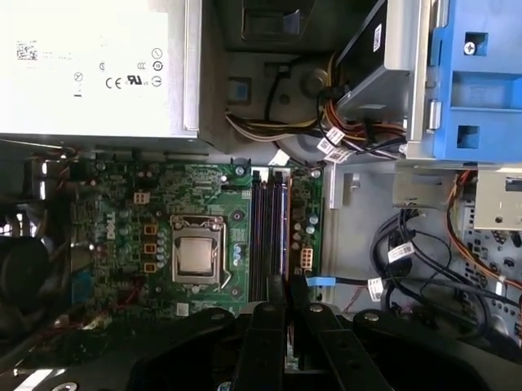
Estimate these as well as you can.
the square silver processor at (198, 235) grip opening	0.047m
